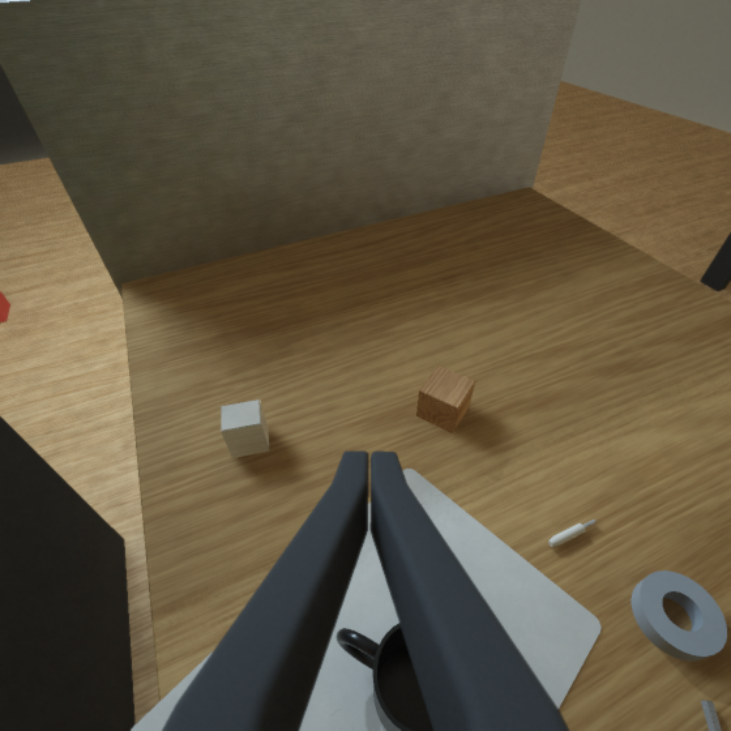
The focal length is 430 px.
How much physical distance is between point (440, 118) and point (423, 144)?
55 millimetres

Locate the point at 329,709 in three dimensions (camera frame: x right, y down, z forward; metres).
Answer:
(-0.029, 0.281, 0.352)

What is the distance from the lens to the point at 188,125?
0.675m

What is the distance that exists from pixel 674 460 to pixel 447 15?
77.0 centimetres

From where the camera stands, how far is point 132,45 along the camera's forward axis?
58.8cm

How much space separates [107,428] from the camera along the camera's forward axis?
1.615 meters

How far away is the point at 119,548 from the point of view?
1255 millimetres

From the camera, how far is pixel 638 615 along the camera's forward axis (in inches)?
15.32

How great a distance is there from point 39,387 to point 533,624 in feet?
6.686

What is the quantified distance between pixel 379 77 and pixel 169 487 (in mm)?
730

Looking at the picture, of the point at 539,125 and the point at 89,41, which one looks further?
the point at 539,125

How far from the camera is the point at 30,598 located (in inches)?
30.91

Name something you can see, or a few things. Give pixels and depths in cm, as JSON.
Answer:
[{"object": "cube", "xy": [444, 398], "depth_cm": 51.6}, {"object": "plug", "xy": [569, 534], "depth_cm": 44.1}, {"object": "block", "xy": [244, 428], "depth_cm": 48.8}, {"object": "mug", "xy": [390, 679], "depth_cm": 36.2}]

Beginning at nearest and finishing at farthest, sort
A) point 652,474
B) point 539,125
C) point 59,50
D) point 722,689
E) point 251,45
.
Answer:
1. point 722,689
2. point 652,474
3. point 59,50
4. point 251,45
5. point 539,125

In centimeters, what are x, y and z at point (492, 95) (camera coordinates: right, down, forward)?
(25.3, -53.6, 85.6)

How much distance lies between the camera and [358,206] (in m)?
0.891

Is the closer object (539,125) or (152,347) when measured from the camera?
(152,347)

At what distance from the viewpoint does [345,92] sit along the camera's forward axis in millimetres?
738
